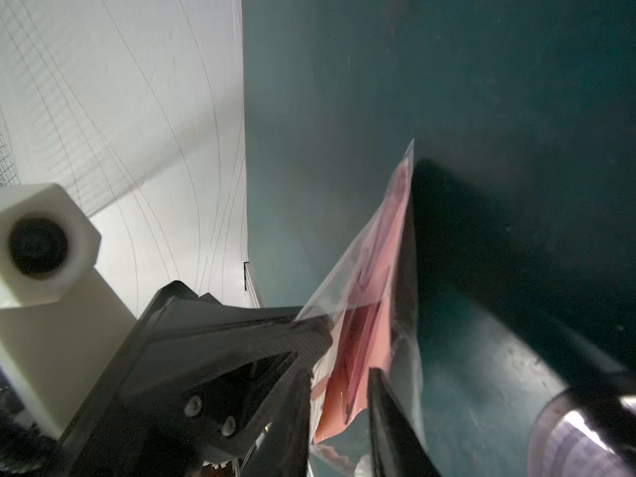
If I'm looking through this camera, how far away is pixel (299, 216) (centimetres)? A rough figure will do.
Somewhere near 27 cm.
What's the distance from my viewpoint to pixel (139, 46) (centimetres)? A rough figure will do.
It's about 40 cm away.
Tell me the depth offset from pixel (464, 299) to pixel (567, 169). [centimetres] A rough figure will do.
Approximately -3 cm.
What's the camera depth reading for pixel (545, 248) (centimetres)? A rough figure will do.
Depth: 8 cm.
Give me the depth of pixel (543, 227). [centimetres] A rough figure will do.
About 8 cm.
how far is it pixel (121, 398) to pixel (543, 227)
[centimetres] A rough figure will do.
roughly 15 cm
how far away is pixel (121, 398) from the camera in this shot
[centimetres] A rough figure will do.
About 9 cm from the camera.
